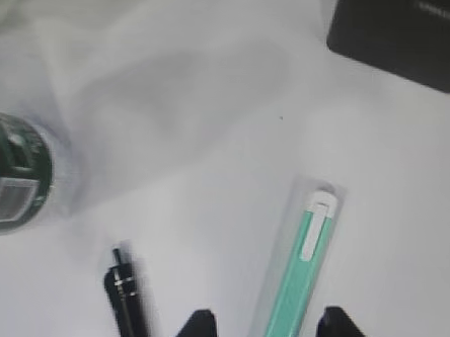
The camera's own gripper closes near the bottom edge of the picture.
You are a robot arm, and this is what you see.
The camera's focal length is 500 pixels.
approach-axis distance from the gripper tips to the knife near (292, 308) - 5 in
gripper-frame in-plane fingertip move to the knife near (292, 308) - right by 1 in, down by 3 in
